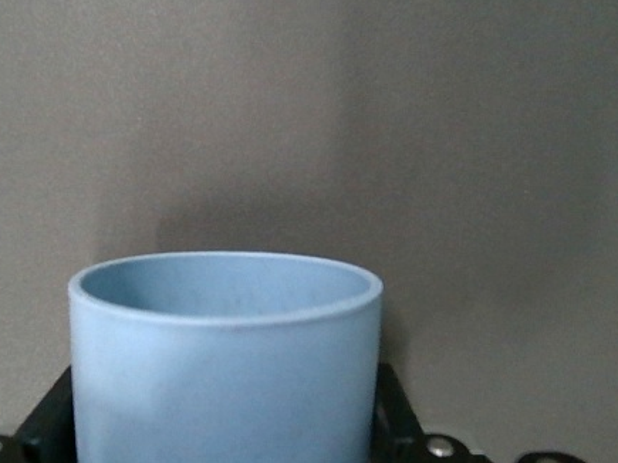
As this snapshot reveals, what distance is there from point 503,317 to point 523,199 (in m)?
0.04

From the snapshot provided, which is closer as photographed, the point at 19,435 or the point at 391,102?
the point at 19,435

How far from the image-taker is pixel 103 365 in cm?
11.4

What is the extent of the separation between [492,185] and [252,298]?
85mm

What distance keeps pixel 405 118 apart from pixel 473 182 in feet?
0.10

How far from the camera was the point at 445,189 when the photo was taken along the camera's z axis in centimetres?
18.1

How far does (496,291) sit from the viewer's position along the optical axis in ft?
0.60

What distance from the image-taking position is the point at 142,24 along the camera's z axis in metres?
0.17

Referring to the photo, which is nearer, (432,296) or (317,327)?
(317,327)

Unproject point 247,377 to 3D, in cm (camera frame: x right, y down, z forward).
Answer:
(-1.2, 2.9, 10.9)

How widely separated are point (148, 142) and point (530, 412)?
15.0 cm

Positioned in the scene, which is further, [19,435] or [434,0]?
[434,0]

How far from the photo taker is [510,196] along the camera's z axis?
0.18 metres

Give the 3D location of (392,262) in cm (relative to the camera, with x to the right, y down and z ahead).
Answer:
(2.6, 1.0, 18.0)

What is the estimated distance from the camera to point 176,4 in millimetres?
174

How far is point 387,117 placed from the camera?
0.18m

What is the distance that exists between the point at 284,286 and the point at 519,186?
8.2 centimetres

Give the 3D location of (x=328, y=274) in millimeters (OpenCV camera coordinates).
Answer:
(5, 12, 162)

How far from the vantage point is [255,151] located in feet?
0.58

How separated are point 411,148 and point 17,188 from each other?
12.9 centimetres

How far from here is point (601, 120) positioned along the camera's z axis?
18.4cm
